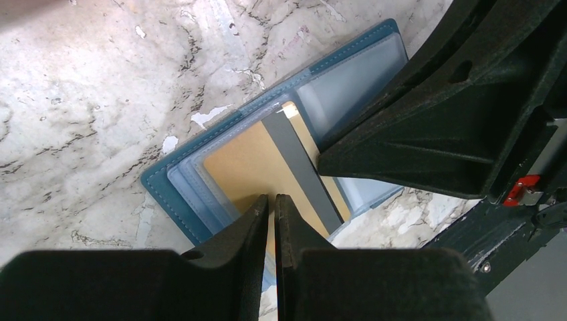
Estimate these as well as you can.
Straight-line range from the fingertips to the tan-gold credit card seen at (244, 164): 0.9 inches.
